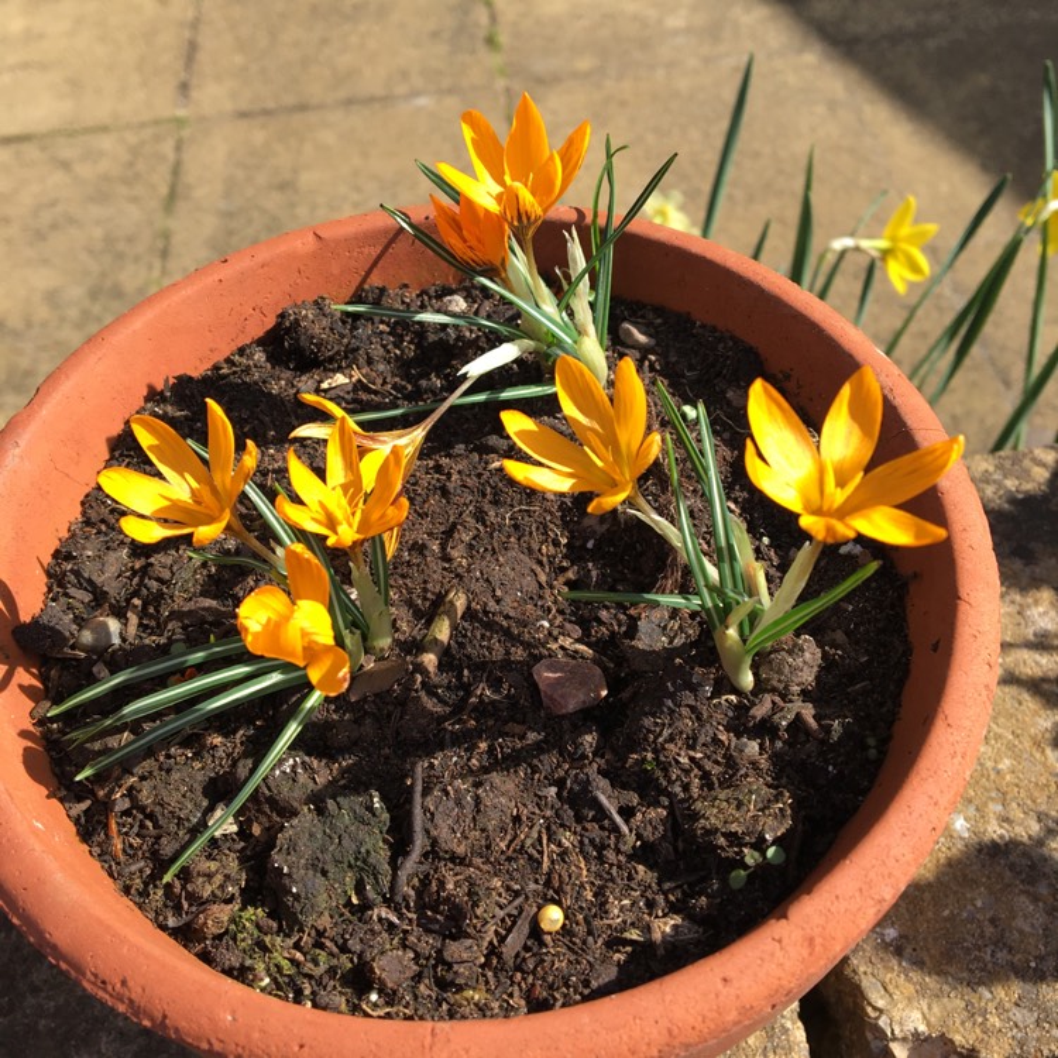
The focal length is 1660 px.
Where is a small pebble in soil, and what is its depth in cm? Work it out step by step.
Location: (569, 684)
Edge pixels: (533, 679), (605, 689)
Apparent span = sqrt((605 - 533)**2 + (689 - 679)**2) = 73 px
Actual span ~ 2.1 cm
Distance from the camera = focal length * actual span / apparent span = 1660 * 2.1 / 73 = 47.8 cm
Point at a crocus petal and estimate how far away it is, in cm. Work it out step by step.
Location: (852, 428)
Edge pixels: (837, 487), (866, 367)
Apparent span = sqrt((866 - 837)**2 + (487 - 367)**2) = 123 px
Actual span ~ 3.1 cm
Distance from the camera = focal length * actual span / apparent span = 1660 * 3.1 / 123 = 41.8 cm
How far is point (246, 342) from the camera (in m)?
0.583
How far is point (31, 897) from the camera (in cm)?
44.1
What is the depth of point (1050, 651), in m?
0.581
